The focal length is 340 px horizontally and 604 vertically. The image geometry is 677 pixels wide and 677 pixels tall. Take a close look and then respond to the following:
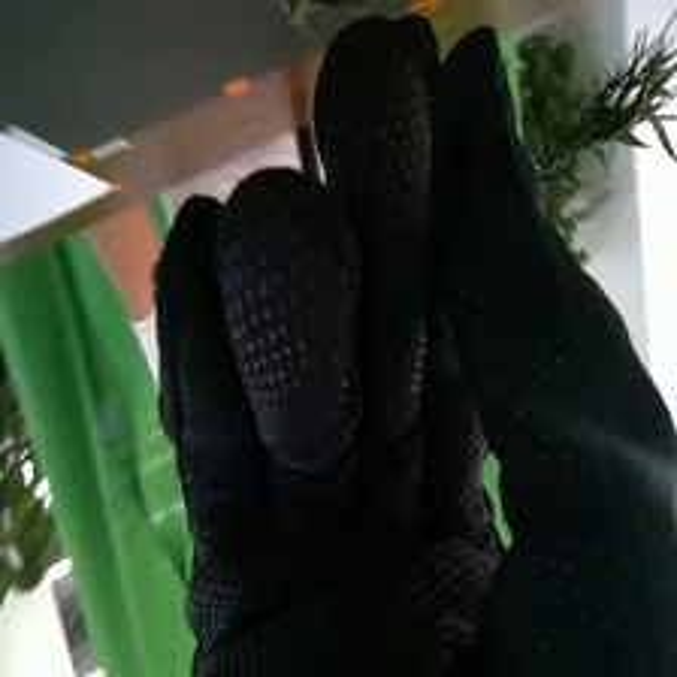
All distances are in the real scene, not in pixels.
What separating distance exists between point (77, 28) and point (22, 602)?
3.328 meters

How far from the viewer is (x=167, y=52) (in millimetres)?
187

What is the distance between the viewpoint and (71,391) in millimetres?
1177

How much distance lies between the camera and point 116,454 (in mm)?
1212

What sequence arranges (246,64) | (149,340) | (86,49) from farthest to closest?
(149,340) > (246,64) > (86,49)

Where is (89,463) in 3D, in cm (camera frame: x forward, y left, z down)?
(119.8, 89.5, 25.5)

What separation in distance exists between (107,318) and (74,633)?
2.295 m

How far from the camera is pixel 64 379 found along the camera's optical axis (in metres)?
1.165

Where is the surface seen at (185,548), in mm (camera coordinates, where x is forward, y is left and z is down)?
(1279, 587, 450)

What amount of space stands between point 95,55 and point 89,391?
1.288 metres

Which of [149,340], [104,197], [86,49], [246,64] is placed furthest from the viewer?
[149,340]

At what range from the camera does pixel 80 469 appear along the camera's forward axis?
118.8cm

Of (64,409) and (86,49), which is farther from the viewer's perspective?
(64,409)

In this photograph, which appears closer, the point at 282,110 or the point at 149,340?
the point at 282,110

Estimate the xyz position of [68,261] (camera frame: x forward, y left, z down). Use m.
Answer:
(1.167, 0.945, -0.145)

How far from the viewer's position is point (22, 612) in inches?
95.18

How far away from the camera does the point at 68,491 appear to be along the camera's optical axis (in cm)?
116.8

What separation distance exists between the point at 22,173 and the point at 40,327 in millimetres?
1193

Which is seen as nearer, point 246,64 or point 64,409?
point 246,64

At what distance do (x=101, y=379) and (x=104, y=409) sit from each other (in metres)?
0.061

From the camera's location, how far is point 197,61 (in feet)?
0.672

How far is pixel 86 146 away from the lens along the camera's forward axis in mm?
228

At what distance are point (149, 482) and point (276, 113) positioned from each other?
119.7cm
